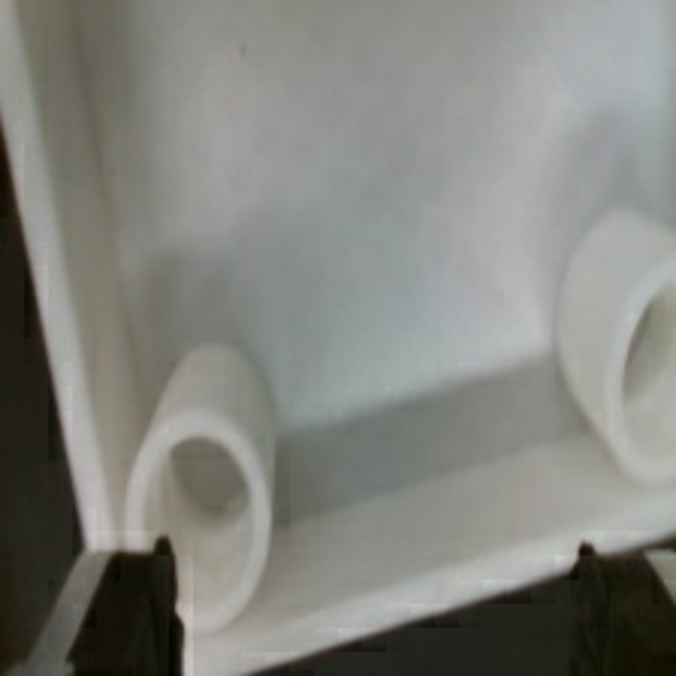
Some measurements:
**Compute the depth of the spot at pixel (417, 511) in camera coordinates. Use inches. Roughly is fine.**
5 inches

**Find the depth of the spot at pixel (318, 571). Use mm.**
127 millimeters

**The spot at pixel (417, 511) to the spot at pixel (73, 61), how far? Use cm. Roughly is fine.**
11 centimeters

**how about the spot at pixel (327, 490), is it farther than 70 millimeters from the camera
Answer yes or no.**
yes

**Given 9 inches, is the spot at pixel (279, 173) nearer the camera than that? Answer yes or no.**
yes

